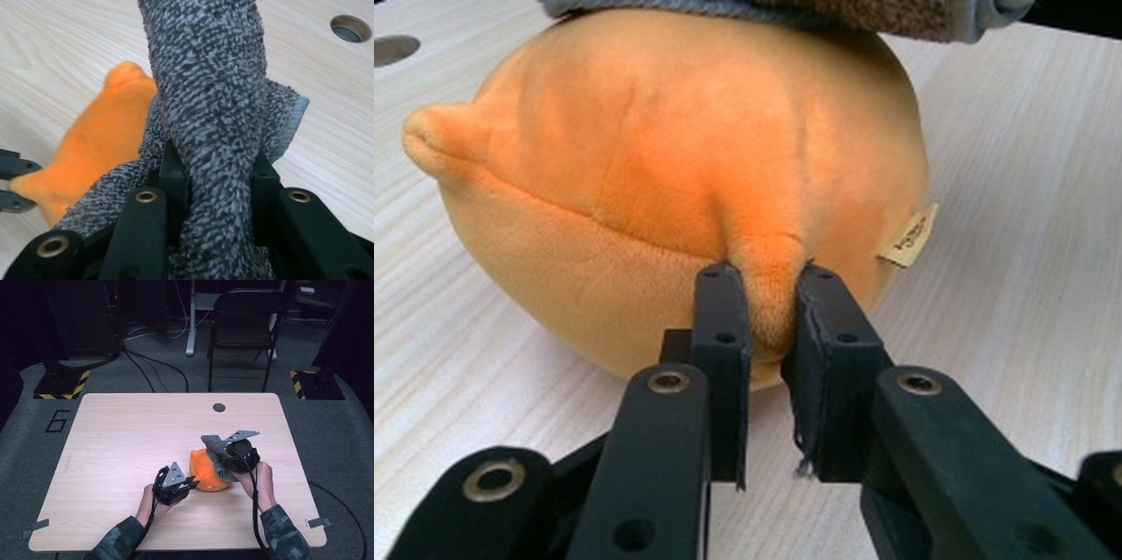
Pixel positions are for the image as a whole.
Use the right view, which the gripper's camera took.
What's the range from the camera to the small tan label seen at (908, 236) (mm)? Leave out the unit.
133
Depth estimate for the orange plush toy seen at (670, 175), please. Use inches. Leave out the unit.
4.5
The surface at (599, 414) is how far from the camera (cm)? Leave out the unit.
15.8
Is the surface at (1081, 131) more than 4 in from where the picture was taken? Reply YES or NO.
YES
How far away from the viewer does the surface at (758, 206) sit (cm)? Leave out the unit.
9.6
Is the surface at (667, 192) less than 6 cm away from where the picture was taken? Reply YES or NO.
NO
